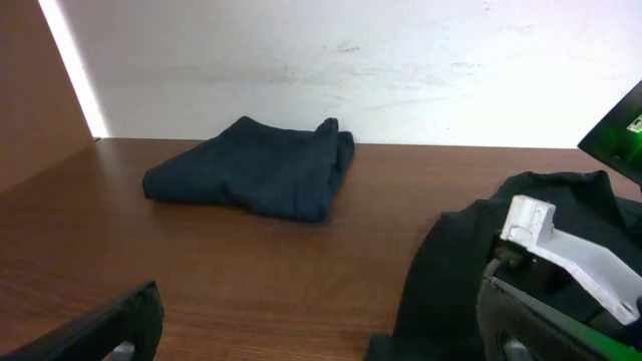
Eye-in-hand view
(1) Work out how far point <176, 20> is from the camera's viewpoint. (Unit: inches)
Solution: 22.3 in or so.
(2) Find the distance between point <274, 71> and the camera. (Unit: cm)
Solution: Maybe 58.6 cm.
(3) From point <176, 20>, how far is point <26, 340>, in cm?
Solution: Straight line: 50.9 cm.
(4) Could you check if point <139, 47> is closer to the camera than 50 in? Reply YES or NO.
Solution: YES.
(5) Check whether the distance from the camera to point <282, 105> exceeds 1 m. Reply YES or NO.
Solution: NO.
